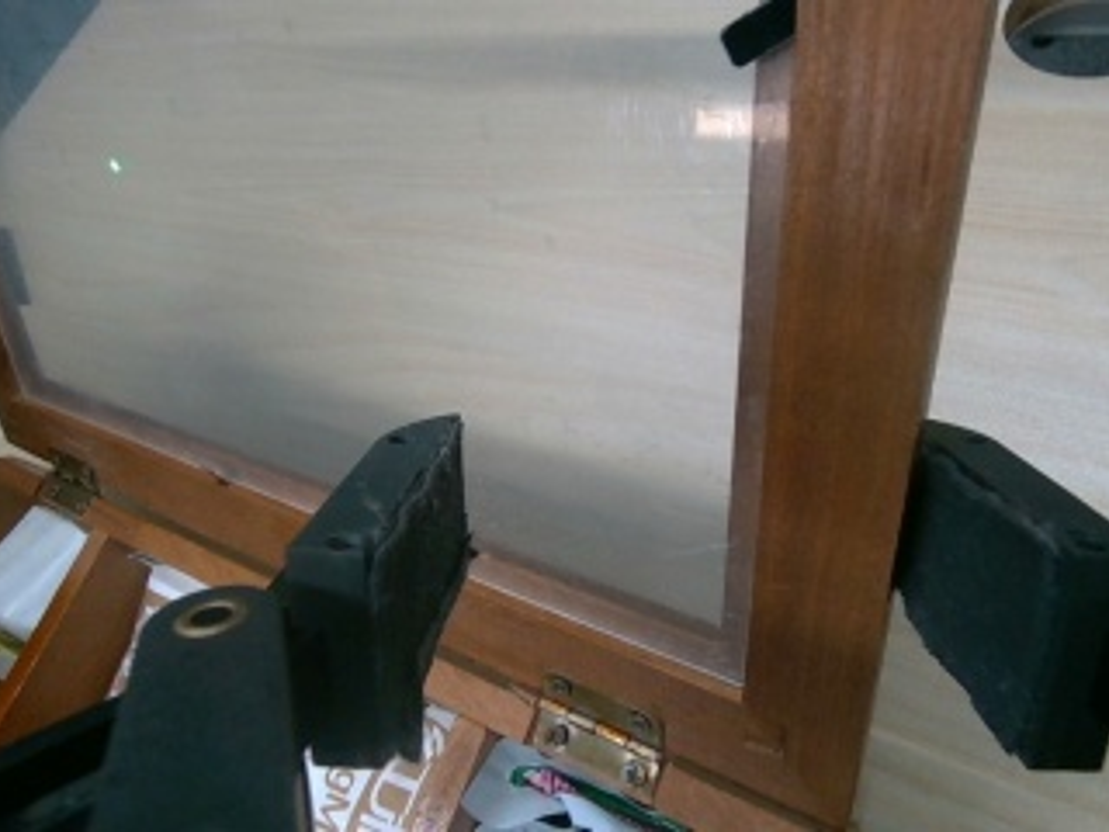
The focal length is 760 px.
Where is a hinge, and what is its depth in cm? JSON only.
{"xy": [597, 736], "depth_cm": 13.2}
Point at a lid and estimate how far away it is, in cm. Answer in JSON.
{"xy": [327, 216], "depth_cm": 30.1}
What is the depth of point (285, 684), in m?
0.059
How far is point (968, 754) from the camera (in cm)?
15.6
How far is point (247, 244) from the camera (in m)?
0.313
